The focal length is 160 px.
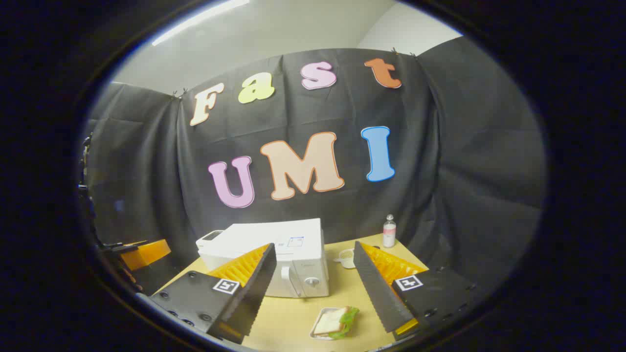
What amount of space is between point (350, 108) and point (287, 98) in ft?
1.062

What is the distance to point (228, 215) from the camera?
31.72 inches

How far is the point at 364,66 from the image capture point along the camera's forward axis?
63.2 cm

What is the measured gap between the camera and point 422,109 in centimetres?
62.4

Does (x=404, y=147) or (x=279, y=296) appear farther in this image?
(x=404, y=147)

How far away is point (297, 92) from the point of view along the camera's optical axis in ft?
2.237

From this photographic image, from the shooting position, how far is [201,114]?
0.713 metres

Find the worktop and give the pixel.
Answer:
(293, 318)

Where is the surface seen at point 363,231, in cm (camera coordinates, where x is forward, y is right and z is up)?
(77.6, 27.8, -31.1)

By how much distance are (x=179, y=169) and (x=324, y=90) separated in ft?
3.522

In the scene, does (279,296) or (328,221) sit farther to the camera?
(328,221)

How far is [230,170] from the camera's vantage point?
2.503 ft

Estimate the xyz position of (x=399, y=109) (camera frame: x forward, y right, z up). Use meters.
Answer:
(0.660, 0.465, 0.432)

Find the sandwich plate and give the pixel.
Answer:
(335, 322)

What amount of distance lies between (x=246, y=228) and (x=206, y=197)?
0.428 meters

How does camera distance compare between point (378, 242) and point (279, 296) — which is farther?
point (378, 242)

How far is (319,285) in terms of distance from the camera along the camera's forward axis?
370mm

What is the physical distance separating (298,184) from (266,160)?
0.669ft

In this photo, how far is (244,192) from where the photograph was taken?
778mm
